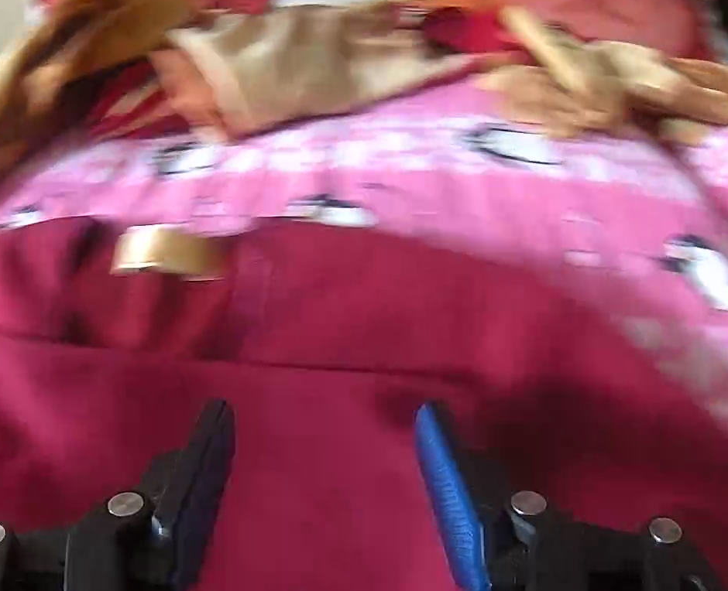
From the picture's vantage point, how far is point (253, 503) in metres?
0.142

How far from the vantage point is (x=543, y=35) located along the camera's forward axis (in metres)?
0.283

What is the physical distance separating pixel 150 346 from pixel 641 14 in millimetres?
739

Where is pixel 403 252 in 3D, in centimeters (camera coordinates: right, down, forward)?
(1.4, -1.5, 16.8)

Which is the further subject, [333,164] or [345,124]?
[345,124]

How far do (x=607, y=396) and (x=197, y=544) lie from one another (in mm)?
126

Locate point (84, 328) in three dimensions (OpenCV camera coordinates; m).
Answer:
(-0.117, 0.014, 0.176)

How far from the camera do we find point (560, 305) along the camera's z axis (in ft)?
0.493

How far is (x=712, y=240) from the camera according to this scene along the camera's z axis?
0.201 meters

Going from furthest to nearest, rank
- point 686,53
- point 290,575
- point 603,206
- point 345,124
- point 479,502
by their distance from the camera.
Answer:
1. point 686,53
2. point 345,124
3. point 603,206
4. point 290,575
5. point 479,502

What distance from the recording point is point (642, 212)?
0.209 metres

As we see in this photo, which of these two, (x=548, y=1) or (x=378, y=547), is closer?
(x=378, y=547)

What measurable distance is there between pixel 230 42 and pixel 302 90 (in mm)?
53

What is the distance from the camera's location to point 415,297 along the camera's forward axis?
0.162 meters

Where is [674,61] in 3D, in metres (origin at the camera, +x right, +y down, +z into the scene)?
(0.291, -0.211, 0.333)

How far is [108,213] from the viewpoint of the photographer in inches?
8.54

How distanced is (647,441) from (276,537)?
0.123 meters

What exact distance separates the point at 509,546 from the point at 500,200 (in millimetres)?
167

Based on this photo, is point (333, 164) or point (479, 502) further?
point (333, 164)

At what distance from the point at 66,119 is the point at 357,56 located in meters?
0.201

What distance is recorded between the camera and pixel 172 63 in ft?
0.797

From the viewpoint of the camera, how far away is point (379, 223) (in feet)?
0.646

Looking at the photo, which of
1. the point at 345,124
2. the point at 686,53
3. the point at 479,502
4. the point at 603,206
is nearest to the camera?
the point at 479,502
